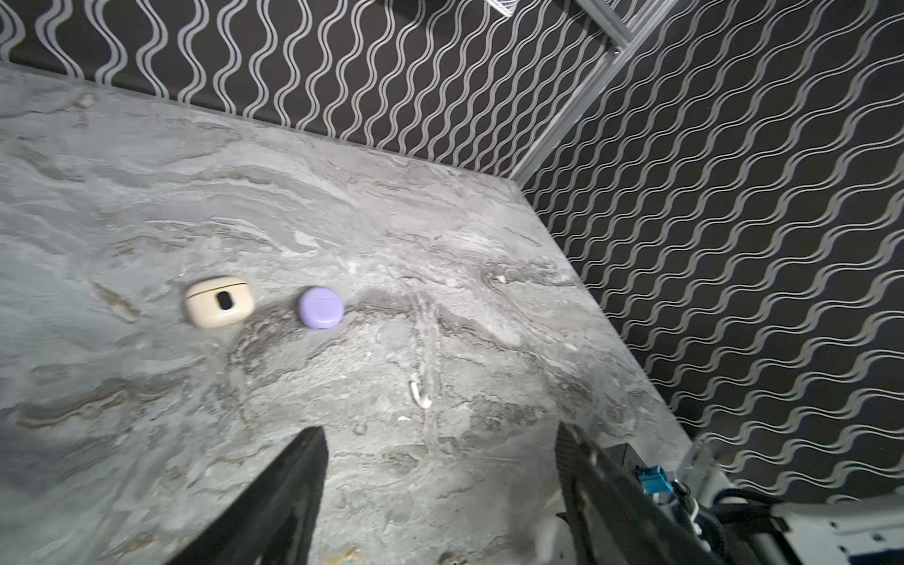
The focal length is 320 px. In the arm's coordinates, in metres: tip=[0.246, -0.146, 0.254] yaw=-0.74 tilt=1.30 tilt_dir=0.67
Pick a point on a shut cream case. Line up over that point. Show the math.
Shut cream case: at (219, 307)
Spot straight below the gripper: (279, 547)
Error right in the picture ≈ -0.113 m
Error up in the picture ≈ 0.155 m
Picture right, in the arm's axes = (cos(yaw), sin(yaw)) = (cos(-0.74), sin(-0.74)) = (0.738, -0.674)
Picture up, in the arm's axes = (-sin(yaw), cos(yaw)) = (0.674, 0.738)
Move = error right * picture right + error up * picture up = -0.113 * (0.738, -0.674) + 0.155 * (0.674, 0.738) = (0.021, 0.191) m
New position = tip + move = (0.246, -0.146) + (0.021, 0.191) = (0.267, 0.045) m
Distance to move = sqrt(0.021^2 + 0.191^2) = 0.192 m
Lined up already (within 0.02 m)? 0.192 >= 0.02, so no
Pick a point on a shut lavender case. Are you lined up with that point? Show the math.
Shut lavender case: at (319, 307)
Spot straight below the gripper: (279, 547)
Error right in the picture ≈ -0.028 m (measured in the arm's xy plane; from this camera angle, the point appears right of the landing spot)
Error up in the picture ≈ 0.192 m
Picture right, in the arm's axes = (cos(yaw), sin(yaw)) = (cos(-0.74), sin(-0.74)) = (0.738, -0.674)
Picture up, in the arm's axes = (-sin(yaw), cos(yaw)) = (0.674, 0.738)
Move = error right * picture right + error up * picture up = -0.028 * (0.738, -0.674) + 0.192 * (0.674, 0.738) = (0.109, 0.161) m
New position = tip + move = (0.246, -0.146) + (0.109, 0.161) = (0.355, 0.015) m
Distance to move = sqrt(0.109^2 + 0.161^2) = 0.194 m
Lined up (within 0.02 m)? 0.194 >= 0.02, so no
